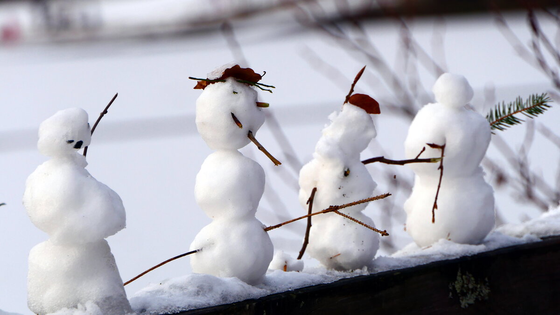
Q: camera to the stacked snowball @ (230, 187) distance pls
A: 0.774m.
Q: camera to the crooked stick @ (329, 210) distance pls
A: 0.782m.
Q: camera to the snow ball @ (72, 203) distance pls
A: 0.673m.
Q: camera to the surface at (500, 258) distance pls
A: 0.922m.
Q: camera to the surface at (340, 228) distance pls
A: 0.860m.
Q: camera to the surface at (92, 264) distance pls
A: 0.688m.
